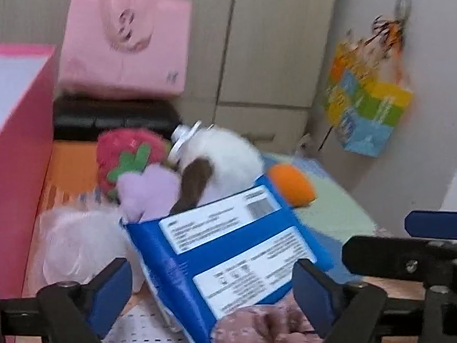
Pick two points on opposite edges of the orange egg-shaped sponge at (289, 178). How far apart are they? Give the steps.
Physical size ~ 5.2 cm
Edge pixels: (279, 162), (308, 206)
Apparent size = sqrt((308 - 279)**2 + (206 - 162)**2) = 53 px
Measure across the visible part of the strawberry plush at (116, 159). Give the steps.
Physical size ~ 6.2 cm
Edge pixels: (97, 175), (152, 132)
Apparent size = sqrt((152 - 97)**2 + (175 - 132)**2) = 70 px
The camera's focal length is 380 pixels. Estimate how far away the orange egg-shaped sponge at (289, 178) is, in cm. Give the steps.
Depth = focal length * physical size / apparent size = 380 * 5.2 / 53 = 37.3 cm
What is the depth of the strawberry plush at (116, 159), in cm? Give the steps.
Depth = focal length * physical size / apparent size = 380 * 6.2 / 70 = 33.7 cm
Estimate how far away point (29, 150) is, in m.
0.247
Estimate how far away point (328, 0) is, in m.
1.088
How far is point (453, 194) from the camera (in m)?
0.691
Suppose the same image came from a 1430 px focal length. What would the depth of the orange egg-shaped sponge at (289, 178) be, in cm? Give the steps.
Depth = focal length * physical size / apparent size = 1430 * 5.2 / 53 = 140.3 cm
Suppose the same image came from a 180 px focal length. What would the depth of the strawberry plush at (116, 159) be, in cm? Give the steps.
Depth = focal length * physical size / apparent size = 180 * 6.2 / 70 = 15.9 cm
